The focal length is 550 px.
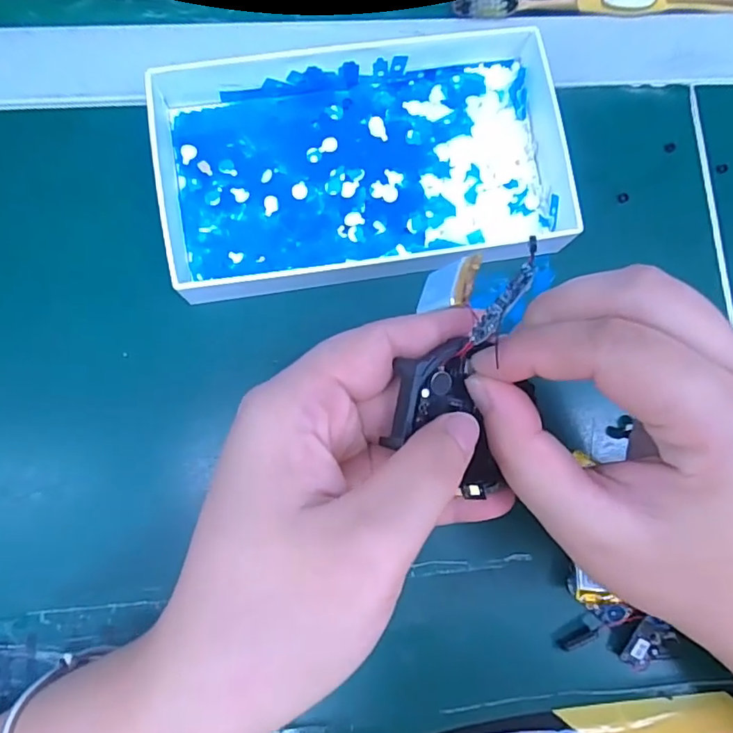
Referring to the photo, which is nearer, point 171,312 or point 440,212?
point 440,212

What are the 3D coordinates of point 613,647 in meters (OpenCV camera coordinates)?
(0.105, 0.120, 0.232)

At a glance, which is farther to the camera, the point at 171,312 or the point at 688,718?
the point at 171,312

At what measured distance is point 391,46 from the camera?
249 millimetres

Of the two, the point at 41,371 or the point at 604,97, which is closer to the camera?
the point at 604,97

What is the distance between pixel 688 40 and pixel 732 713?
32.1 cm

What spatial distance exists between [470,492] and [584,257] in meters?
0.149

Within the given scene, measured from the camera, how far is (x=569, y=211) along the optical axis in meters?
0.243

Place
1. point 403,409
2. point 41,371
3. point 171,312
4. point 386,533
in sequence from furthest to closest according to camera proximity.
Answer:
1. point 171,312
2. point 41,371
3. point 403,409
4. point 386,533

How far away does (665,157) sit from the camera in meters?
0.274

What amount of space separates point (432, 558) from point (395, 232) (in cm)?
14.6

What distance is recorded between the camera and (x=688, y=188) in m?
0.274

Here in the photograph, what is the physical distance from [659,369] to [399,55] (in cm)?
19.3

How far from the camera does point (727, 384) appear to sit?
13.8cm

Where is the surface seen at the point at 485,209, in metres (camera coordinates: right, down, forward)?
(0.056, -0.073, 0.255)

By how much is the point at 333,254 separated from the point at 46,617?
194 mm

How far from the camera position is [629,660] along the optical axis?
23.0 centimetres

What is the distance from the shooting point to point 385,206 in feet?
0.829

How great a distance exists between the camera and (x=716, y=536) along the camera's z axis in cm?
14.3

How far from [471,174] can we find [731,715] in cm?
26.1

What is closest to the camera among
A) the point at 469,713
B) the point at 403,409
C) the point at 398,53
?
the point at 403,409

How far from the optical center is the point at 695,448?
5.33 inches

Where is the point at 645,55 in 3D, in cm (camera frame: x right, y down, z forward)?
(14.4, -16.0, 28.1)
